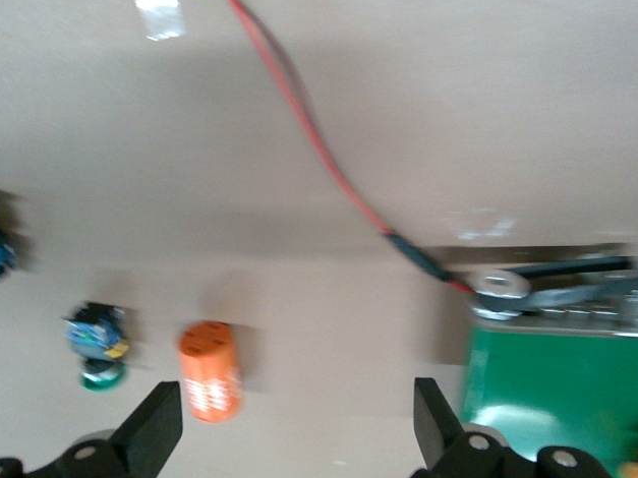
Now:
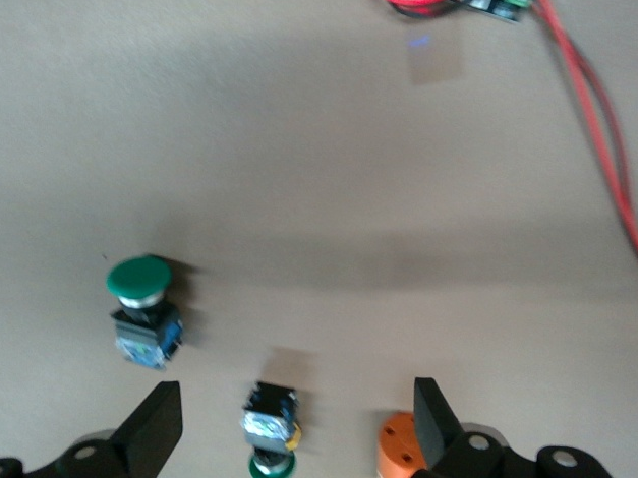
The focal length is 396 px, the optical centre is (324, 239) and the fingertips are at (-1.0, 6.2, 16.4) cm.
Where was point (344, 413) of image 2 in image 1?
[164, 327]
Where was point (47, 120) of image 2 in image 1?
out of view
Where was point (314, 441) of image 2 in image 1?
[145, 357]
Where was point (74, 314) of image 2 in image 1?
out of view
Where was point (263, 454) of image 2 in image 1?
[89, 362]
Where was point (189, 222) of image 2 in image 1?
[6, 153]
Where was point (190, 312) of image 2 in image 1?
[17, 237]
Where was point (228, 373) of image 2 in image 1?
[58, 295]
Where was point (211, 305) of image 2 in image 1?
[35, 231]
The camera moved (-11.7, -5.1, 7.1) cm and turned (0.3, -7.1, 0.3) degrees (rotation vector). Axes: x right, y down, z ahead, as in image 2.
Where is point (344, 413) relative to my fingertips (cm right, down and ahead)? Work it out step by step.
Match in image 1: (164, 327)
Lens distortion: small
Without the rotation = (164, 327) rotated by (-0.3, 7.1, -0.3) degrees = (219, 326)
Parallax in x = 219 − 344 = -125 px
Pixels from centre = 219 − 324 = -105 px
Depth = (focal length × move right − pixels from centre × move ahead) ÷ parallax = (396 × (-11.7) − (-105) × 7.1) ÷ (-125) = (-4633.2 − (-745.5)) ÷ (-125) = -3887.7 ÷ (-125) = 31.1 cm
Right of the camera = (x − centre x) × depth ÷ focal length = (344 − 324) × 31.1 ÷ 396 = 1.6 cm
Down from the camera = (y − centre y) × depth ÷ focal length = (413 − 239) × 31.1 ÷ 396 = 13.7 cm
From the fingertips = (right, down, depth) − fingertips = (1.6, 13.7, 31.1) − (-1.0, 6.2, 16.4) = (2.6, 7.5, 14.7) cm
Between the fingers? no
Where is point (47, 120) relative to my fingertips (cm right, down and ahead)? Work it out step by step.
Match in image 1: out of view, so can't triangulate
Depth ≈ 23.5 cm
Right of the camera ≈ -16.7 cm
Down from the camera ≈ -7.2 cm
From the fingertips = (right, down, depth) − fingertips = (-16.7, -7.2, 23.5) − (-1.0, 6.2, 16.4) = (-15.7, -13.4, 7.1) cm
Between the fingers? no
